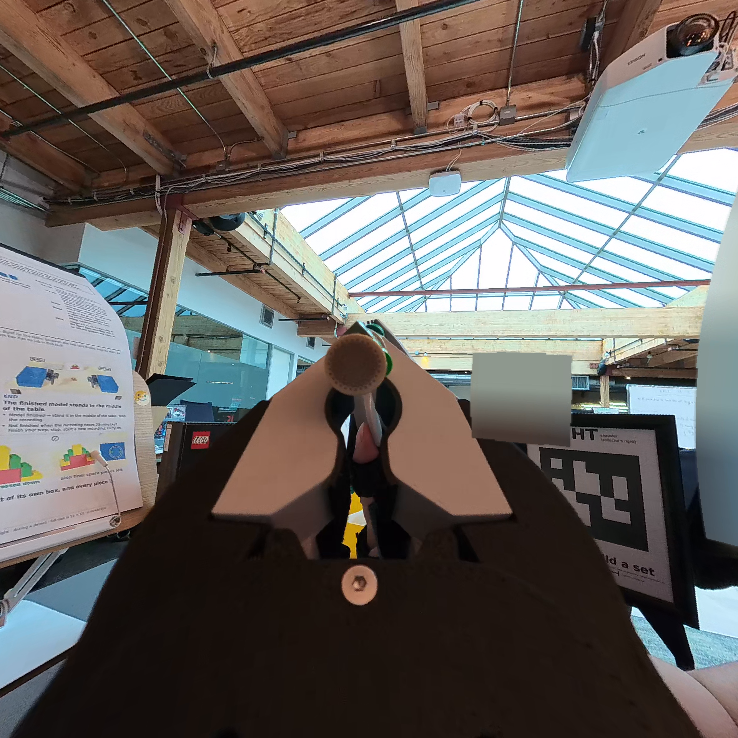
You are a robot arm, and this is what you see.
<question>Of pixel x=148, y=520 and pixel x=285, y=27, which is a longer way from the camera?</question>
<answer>pixel x=285, y=27</answer>
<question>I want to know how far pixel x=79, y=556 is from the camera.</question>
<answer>1.94 m</answer>
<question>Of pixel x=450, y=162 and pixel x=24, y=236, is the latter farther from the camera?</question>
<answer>yes</answer>
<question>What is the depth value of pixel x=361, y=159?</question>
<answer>2.52 m</answer>
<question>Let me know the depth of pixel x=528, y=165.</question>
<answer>2.29 m</answer>
